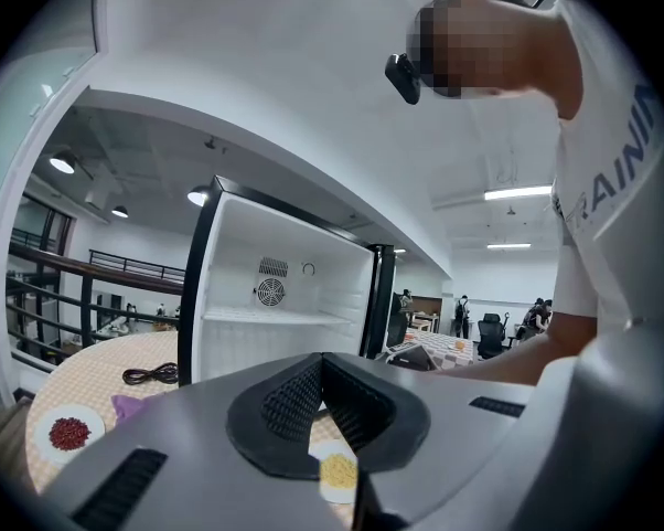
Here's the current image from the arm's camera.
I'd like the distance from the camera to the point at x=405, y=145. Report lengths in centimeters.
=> Roughly 232.9 cm
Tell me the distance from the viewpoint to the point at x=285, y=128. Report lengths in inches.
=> Roughly 45.5 in
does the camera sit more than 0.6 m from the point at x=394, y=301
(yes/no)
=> Yes
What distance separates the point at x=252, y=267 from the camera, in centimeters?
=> Roughly 43.7 cm
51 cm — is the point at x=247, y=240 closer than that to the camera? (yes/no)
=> Yes
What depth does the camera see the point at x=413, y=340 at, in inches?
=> Roughly 54.4 in
